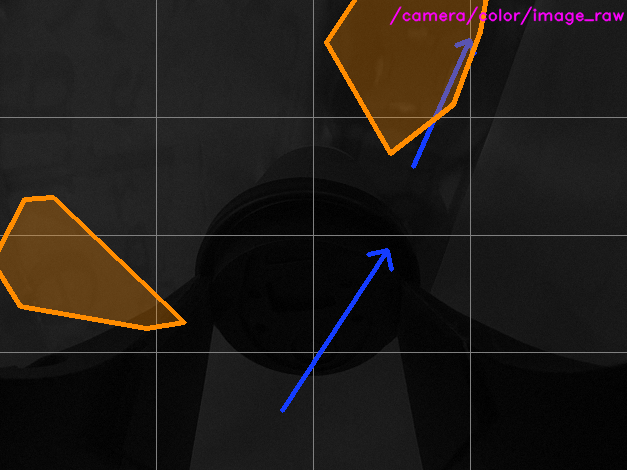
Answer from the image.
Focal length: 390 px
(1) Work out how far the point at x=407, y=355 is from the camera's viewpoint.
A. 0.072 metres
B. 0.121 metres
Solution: B
